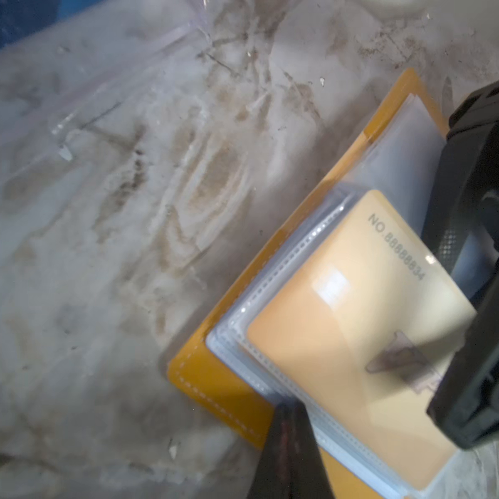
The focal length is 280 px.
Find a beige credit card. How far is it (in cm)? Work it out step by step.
Location: (362, 326)
Endpoints: (330, 413), (451, 278)
Apparent span = sqrt((451 - 330)^2 + (413 - 278)^2) = 181 px
True span ≈ 5.4 cm
Distance from the camera = focal length * true span / apparent span = 280 * 5.4 / 181 = 8.4 cm
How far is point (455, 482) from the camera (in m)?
0.126
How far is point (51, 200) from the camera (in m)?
0.086
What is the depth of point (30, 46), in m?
0.089
